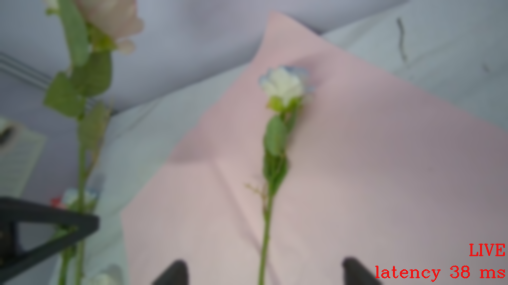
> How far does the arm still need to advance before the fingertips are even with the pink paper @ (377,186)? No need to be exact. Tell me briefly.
The pink paper @ (377,186): 4 inches.
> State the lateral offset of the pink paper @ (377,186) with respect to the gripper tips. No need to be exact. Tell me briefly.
About 5 inches to the right.
